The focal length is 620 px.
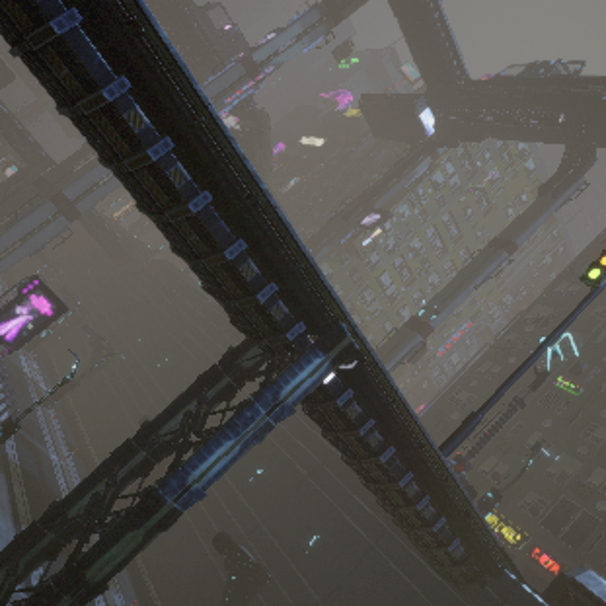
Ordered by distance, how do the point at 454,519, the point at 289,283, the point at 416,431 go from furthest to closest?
the point at 454,519
the point at 416,431
the point at 289,283

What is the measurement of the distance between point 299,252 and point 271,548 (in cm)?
1937

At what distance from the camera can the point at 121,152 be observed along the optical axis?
13.2 m

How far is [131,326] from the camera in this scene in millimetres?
57232

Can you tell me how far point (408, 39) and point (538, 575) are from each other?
145 feet

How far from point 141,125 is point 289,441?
80.2ft

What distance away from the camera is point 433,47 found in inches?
2079

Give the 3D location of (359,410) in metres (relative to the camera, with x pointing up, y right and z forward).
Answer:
(-3.01, 1.67, 17.32)

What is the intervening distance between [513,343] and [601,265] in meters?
25.5

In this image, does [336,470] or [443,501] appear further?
[336,470]

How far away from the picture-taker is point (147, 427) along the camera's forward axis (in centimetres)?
1743

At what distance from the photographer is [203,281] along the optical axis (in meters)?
16.3

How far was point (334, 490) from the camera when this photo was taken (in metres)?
30.0

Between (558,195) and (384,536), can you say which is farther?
(558,195)

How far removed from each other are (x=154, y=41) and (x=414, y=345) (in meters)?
32.4

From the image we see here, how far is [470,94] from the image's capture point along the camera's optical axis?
5303 centimetres

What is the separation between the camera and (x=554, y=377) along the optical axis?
40.3 metres

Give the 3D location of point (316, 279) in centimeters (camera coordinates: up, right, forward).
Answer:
(57, 42, 1547)

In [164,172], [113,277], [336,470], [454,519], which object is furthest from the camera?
[113,277]

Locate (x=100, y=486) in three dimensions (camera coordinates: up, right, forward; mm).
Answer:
(-4895, -5284, 17188)

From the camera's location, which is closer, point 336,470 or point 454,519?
point 454,519

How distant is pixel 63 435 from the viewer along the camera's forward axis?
40.7m

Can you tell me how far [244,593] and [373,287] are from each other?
52.3 metres
